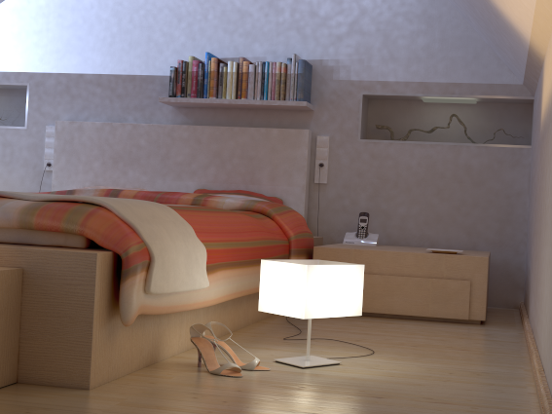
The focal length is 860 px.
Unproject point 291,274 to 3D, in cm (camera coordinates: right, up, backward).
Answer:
(5, -21, -272)

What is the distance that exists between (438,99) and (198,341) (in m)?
2.97

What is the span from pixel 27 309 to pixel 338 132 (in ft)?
10.3

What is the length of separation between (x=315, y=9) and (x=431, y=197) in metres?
1.35

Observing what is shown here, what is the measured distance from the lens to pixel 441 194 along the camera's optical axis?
5053mm

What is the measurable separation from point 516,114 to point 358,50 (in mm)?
1053

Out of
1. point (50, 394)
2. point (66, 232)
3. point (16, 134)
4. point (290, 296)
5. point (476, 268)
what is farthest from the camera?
point (16, 134)

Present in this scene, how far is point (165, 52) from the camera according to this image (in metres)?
5.51

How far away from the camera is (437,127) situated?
522 cm

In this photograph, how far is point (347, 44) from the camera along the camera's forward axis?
5218mm

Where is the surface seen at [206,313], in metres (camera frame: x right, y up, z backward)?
(-0.25, -0.39, -3.16)

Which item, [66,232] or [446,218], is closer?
[66,232]

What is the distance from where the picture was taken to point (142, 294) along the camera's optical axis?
96.9 inches

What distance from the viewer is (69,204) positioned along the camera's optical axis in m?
2.52

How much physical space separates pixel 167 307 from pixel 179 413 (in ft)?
2.00

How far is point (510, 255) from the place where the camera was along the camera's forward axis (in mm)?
4944

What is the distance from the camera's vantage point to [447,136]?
17.5 ft

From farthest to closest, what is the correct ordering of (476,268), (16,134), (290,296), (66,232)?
(16,134)
(476,268)
(290,296)
(66,232)

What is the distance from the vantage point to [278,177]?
5.20m

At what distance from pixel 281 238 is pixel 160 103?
1842 millimetres

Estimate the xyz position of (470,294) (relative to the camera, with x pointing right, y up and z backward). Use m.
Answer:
(0.93, -0.42, -4.08)

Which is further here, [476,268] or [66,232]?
[476,268]

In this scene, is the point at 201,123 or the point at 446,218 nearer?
the point at 446,218
